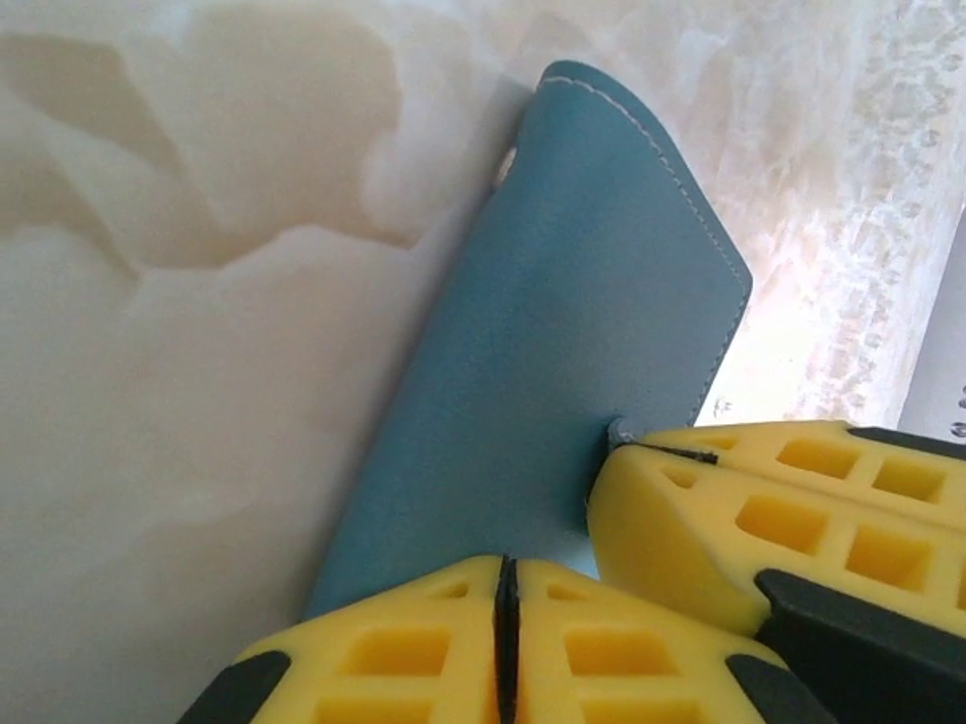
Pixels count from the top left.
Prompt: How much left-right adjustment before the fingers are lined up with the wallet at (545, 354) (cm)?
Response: 0.5 centimetres to the right.

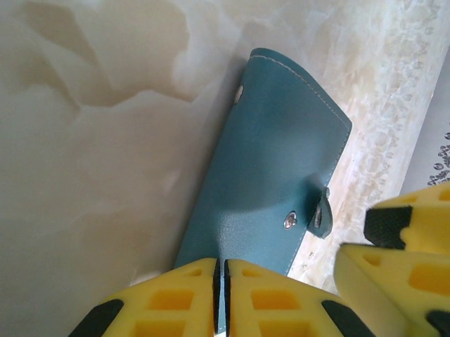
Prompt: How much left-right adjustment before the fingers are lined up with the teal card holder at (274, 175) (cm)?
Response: 1.9 centimetres to the right.

